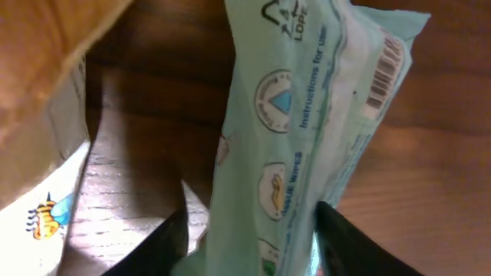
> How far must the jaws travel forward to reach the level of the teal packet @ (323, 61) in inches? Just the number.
0.4
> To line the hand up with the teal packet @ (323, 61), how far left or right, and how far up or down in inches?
1.0 to the right; 2.4 up
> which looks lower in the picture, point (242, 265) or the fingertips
point (242, 265)
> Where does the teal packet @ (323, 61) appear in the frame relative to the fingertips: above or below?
above
